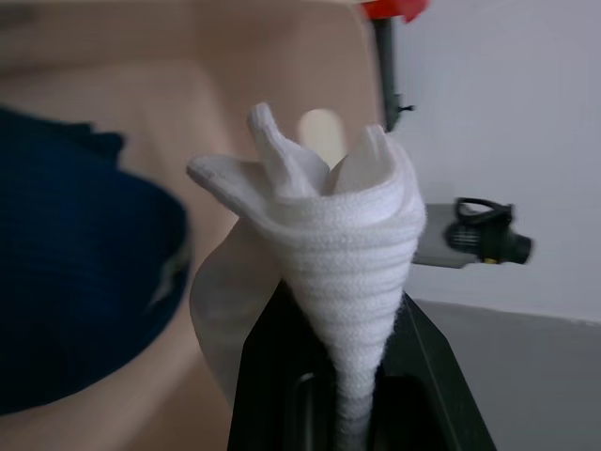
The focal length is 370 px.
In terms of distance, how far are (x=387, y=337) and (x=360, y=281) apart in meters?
0.012

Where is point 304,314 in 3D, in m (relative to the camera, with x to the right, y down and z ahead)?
(0.001, 0.016, 0.063)

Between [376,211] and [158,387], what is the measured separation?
184mm

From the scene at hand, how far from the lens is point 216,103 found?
0.221m

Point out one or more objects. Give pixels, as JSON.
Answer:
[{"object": "dark navy sock", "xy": [76, 272]}]

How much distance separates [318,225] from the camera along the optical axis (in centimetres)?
5.6

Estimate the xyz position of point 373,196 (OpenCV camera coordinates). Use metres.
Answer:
(0.012, -0.004, 0.058)

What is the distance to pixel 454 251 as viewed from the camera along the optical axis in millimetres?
520

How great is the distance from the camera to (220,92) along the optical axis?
21.7 centimetres

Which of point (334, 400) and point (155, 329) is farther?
point (155, 329)

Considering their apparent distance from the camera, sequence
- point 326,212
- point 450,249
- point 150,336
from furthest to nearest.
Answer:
1. point 450,249
2. point 150,336
3. point 326,212

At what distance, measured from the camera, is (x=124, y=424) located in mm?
175

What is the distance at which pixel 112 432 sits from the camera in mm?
170

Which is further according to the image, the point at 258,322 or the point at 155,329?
the point at 155,329

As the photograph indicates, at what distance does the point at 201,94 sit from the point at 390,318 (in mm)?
194

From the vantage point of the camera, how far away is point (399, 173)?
0.214 feet

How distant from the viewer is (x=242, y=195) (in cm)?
6.6
